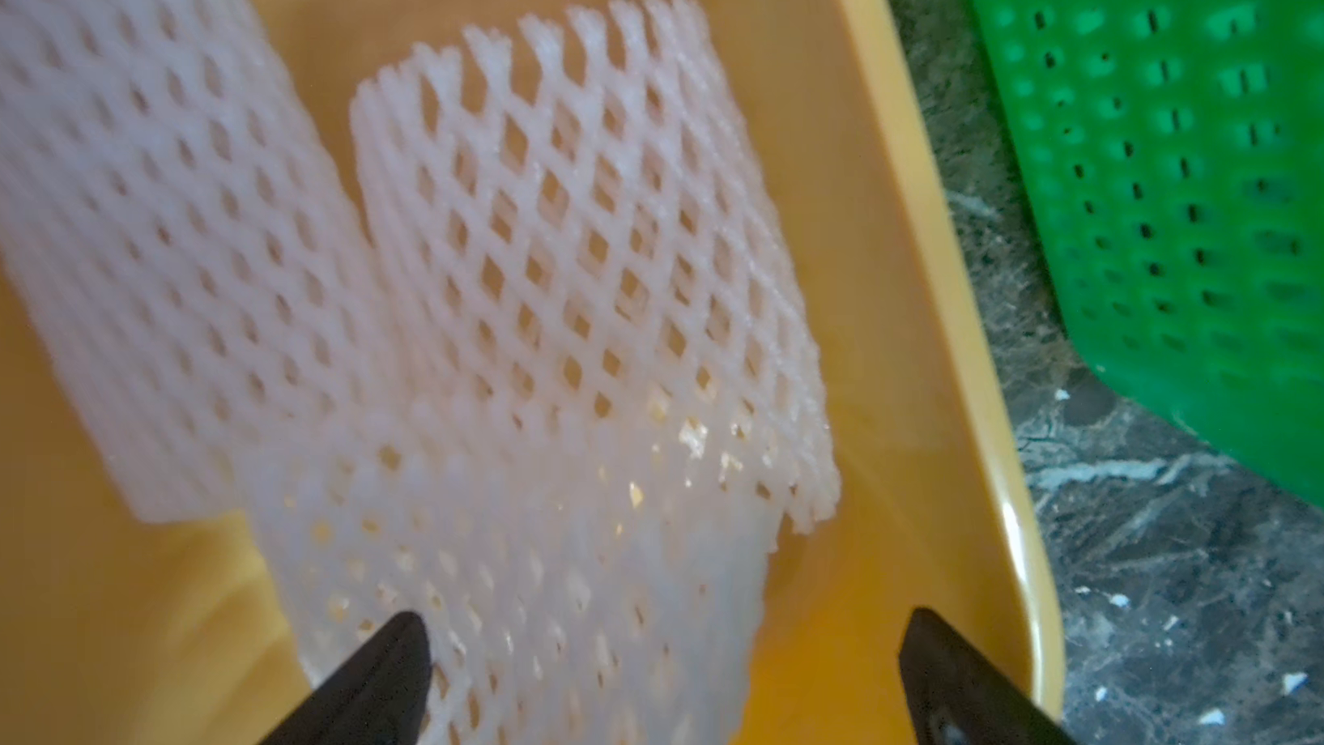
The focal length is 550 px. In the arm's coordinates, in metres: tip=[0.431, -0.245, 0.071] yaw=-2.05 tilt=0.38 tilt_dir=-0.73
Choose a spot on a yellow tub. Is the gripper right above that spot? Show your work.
Yellow tub: at (1018, 533)
Where the gripper would land: (641, 516)
Offset right in the image ≈ 0.051 m
Offset up in the image ≈ 0.024 m (measured parallel to the ground, though from here the point appears below the landing spot)
Image right, in the arm's axes = (cos(yaw), sin(yaw)) = (cos(-2.05), sin(-2.05)) = (-0.461, -0.887)
Image up, in the arm's axes = (-sin(yaw), cos(yaw)) = (0.887, -0.461)
Move = offset right × image right + offset up × image up = 0.051 × (-0.461, -0.887) + 0.024 × (0.887, -0.461) = (-0.002, -0.056) m
Goal = tip + move = (0.431, -0.245) + (-0.002, -0.056) = (0.429, -0.301) m
Length of the move = √((-0.002)² + (-0.056)²) = 0.056 m
Lined up (within 0.02 m)? 0.056 ≥ 0.02, so no
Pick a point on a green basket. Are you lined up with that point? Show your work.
Green basket: at (1200, 155)
Where the gripper would land: (641, 516)
Offset right in the image ≈ 0.078 m
Offset up in the image ≈ 0.075 m
Image right, in the arm's axes = (cos(yaw), sin(yaw)) = (cos(-2.05), sin(-2.05)) = (-0.461, -0.887)
Image up, in the arm's axes = (-sin(yaw), cos(yaw)) = (0.887, -0.461)
Move = offset right × image right + offset up × image up = 0.078 × (-0.461, -0.887) + 0.075 × (0.887, -0.461) = (0.031, -0.104) m
Goal = tip + move = (0.431, -0.245) + (0.031, -0.104) = (0.462, -0.349) m
Length of the move = √(0.031² + (-0.104)²) = 0.109 m
Lined up (within 0.02 m)? 0.109 ≥ 0.02, so no
